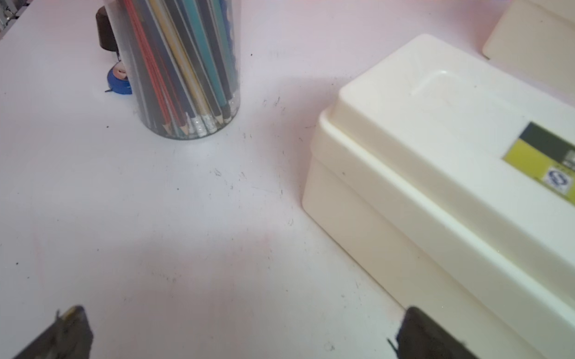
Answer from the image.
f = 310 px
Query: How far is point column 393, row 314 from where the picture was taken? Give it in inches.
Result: approximately 7.0 inches
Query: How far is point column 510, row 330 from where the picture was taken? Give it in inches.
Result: approximately 5.5 inches
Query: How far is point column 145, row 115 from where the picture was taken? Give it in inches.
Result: approximately 8.3 inches
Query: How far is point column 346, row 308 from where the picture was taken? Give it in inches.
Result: approximately 6.9 inches
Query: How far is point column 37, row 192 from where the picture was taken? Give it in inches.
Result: approximately 7.2 inches
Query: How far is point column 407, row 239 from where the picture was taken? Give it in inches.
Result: approximately 6.0 inches
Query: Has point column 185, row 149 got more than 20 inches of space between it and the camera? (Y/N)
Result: N
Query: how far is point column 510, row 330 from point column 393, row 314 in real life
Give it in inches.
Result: approximately 2.0 inches
